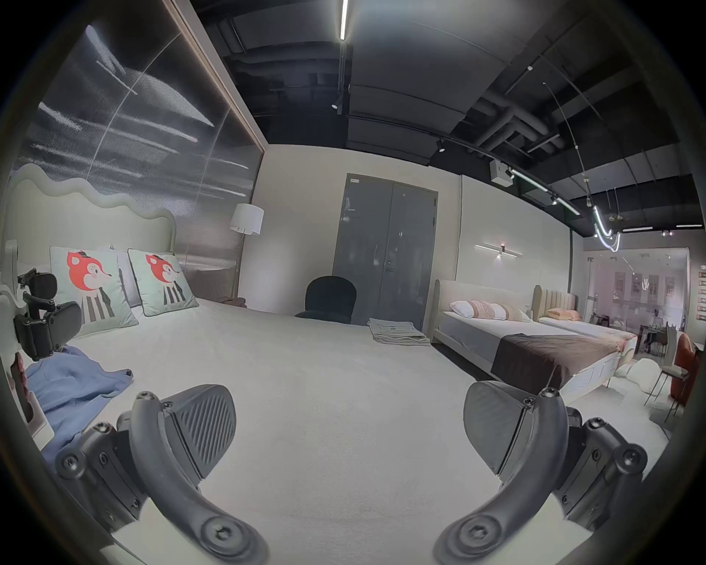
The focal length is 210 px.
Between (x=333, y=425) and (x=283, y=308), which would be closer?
(x=333, y=425)

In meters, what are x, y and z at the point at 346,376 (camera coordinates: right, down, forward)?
(-0.022, 0.296, 0.628)

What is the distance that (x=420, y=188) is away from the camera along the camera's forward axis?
9.529 feet

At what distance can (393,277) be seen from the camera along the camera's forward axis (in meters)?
2.943

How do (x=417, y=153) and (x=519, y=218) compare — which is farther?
(x=519, y=218)

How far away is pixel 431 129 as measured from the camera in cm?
199.8

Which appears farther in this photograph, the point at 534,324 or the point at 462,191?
the point at 462,191

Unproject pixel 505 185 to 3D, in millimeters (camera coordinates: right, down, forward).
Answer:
(2840, -1829, 2932)

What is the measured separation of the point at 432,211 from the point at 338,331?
260.1 centimetres

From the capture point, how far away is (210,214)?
1847mm

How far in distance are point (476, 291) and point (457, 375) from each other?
257.6 cm

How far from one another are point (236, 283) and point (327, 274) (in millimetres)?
1311

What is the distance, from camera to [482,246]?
9.775 feet

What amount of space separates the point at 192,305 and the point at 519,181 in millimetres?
5221

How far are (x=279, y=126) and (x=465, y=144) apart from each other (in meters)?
2.879

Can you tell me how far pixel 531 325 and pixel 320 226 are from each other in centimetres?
328.0

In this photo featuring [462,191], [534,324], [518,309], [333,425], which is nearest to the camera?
[333,425]

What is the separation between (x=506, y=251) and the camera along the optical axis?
118.40 inches

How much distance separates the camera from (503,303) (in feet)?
9.114

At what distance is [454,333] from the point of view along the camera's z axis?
2.289 metres

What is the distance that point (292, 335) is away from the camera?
94.1 cm

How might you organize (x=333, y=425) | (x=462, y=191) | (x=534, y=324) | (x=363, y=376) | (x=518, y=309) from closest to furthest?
(x=333, y=425) < (x=363, y=376) < (x=534, y=324) < (x=518, y=309) < (x=462, y=191)

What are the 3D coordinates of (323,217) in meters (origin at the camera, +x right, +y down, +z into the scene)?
(-0.420, -0.927, 2.812)
